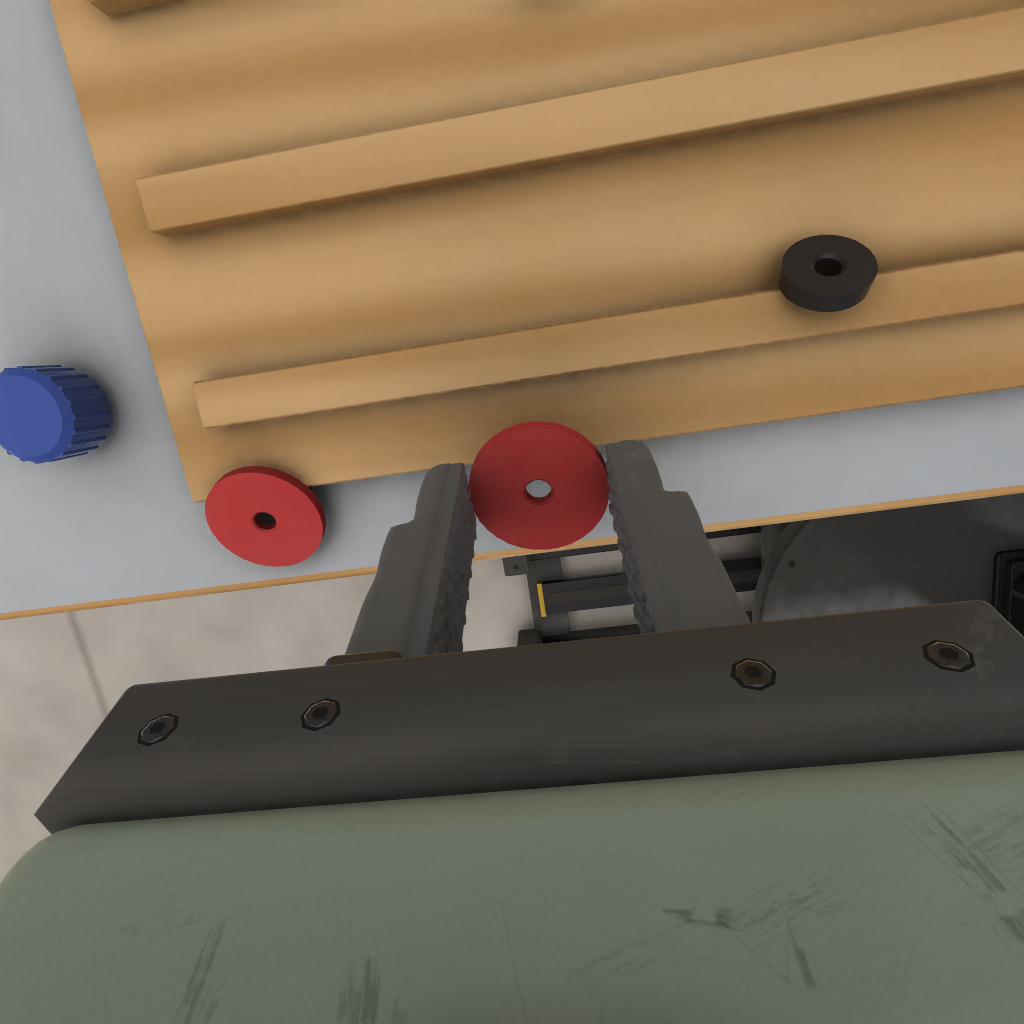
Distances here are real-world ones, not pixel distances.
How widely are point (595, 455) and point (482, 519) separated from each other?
0.04 m

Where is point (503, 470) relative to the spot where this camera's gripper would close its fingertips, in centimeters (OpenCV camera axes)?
(-0.9, -0.4, -0.7)

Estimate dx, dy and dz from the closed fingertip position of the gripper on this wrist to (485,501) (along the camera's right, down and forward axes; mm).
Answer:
(-14, 4, -1)

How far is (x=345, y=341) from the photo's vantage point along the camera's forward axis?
18.1 centimetres

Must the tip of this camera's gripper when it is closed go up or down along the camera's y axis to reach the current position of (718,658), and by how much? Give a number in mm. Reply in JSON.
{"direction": "down", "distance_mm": 24}

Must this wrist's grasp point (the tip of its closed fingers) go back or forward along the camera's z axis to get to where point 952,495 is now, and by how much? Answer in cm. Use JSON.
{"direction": "forward", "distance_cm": 2.8}

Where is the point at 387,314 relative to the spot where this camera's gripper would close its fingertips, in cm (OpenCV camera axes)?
(-4.4, -5.1, 1.5)

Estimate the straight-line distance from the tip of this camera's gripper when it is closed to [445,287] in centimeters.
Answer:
6.4

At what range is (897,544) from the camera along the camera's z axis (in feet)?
2.44

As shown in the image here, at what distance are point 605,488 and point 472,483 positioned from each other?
3.5 cm

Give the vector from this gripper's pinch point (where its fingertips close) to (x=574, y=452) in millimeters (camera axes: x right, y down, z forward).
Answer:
(9, -8, -11)

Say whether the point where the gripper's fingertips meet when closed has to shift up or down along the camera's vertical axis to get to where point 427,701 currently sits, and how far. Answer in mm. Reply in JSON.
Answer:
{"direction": "down", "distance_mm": 30}

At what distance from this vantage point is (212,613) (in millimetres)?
1089

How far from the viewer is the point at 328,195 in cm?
16.4

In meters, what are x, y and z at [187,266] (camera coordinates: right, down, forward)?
(-0.095, -0.072, 0.178)

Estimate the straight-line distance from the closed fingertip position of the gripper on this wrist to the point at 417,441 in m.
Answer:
0.05

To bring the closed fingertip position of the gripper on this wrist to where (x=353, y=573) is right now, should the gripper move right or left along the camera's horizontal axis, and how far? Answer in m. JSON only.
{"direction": "left", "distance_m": 0.062}

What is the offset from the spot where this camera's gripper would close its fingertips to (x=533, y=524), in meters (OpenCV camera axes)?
(-0.001, 0.011, 0.002)

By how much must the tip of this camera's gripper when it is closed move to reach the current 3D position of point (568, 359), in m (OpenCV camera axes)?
(0.009, -0.036, 0.008)

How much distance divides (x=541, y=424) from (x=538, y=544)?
0.115 ft
